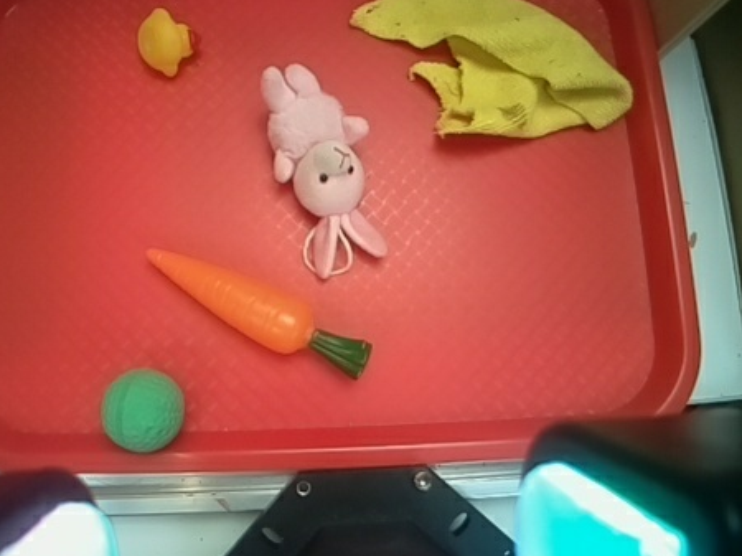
Q: If this photo were rotated 90 degrees counterclockwise, would the green ball end up nearer the top or bottom?
(1) top
(2) bottom
A: (2) bottom
Q: Poking the green ball so it drifts toward the pink plush bunny: right or left side, as the camera sees it?
(1) left
(2) right
A: (1) left
